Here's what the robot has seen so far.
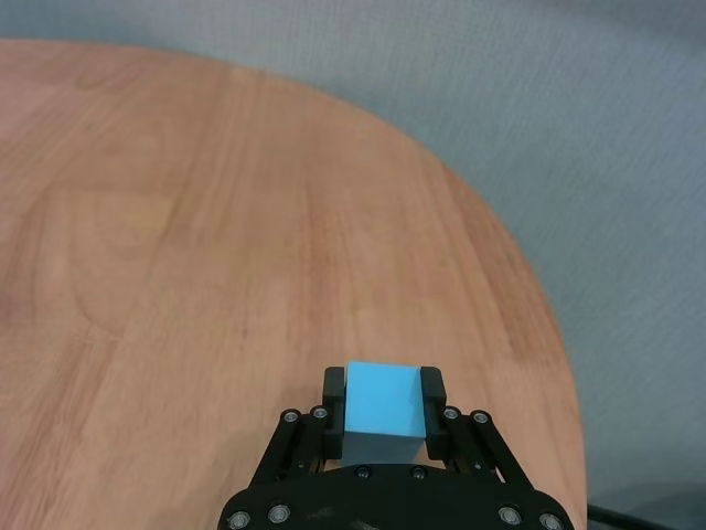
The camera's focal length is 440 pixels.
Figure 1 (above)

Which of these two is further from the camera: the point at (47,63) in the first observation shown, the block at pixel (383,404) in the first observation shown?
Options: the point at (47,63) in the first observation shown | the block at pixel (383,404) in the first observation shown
the point at (47,63) in the first observation shown
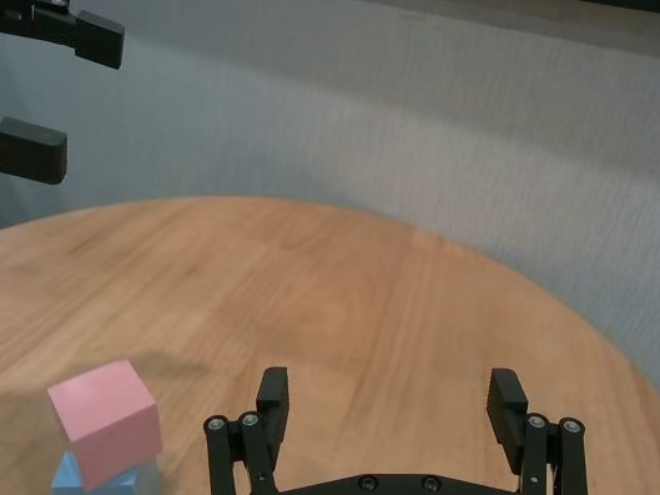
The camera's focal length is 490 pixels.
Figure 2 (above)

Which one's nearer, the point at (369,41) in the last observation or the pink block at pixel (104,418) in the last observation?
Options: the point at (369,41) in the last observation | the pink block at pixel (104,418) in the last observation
the pink block at pixel (104,418) in the last observation
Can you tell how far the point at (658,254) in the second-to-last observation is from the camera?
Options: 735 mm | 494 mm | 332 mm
494 mm
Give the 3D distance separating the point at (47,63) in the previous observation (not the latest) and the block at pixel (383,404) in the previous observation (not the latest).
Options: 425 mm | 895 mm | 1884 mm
425 mm
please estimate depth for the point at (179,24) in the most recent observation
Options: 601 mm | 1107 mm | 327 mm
601 mm
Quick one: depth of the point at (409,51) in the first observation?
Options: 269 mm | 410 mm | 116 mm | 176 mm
410 mm
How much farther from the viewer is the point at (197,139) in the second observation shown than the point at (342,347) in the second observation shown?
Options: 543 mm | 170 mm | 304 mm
304 mm
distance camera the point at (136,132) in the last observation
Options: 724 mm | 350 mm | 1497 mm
724 mm
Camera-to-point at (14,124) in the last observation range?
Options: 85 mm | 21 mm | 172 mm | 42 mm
172 mm
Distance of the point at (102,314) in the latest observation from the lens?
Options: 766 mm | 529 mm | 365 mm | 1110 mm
365 mm
